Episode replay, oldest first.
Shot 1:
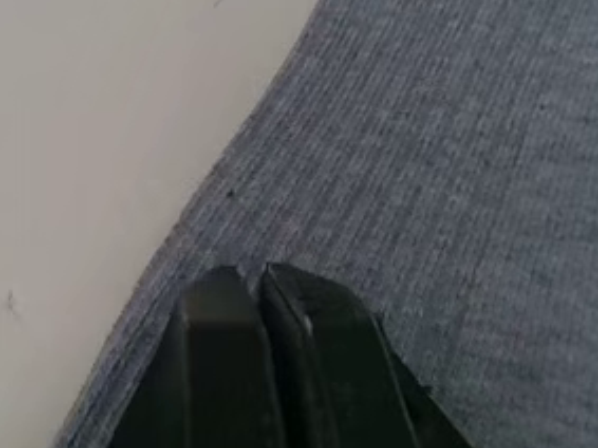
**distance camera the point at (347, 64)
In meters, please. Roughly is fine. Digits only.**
0.12

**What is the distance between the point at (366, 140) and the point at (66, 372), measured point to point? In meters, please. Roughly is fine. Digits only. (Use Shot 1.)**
0.05

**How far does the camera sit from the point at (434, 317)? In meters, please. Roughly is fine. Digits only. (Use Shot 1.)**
0.10

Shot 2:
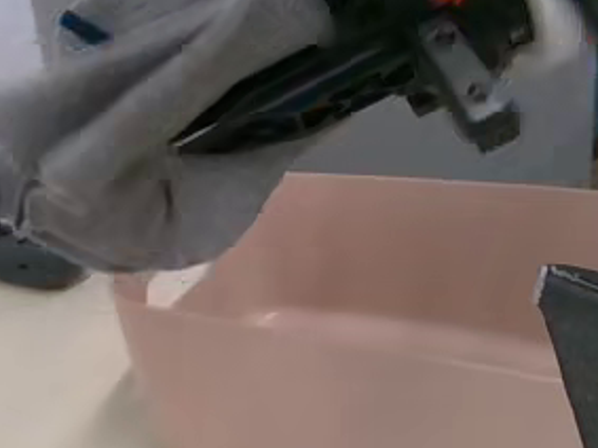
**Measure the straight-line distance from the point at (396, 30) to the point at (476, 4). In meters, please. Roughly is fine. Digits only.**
0.02

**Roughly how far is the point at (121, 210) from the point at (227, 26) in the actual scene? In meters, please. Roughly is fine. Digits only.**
0.06

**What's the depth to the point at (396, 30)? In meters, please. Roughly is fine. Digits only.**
0.23

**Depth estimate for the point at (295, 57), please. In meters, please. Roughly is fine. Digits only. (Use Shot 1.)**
0.12

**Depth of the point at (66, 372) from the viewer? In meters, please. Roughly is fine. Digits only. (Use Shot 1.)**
0.10

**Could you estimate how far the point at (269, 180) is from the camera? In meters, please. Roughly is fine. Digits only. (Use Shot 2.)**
0.26

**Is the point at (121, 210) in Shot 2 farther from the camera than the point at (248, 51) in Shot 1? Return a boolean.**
True

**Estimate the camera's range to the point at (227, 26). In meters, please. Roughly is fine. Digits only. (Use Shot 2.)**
0.21

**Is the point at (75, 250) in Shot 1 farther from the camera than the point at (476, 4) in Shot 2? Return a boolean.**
False

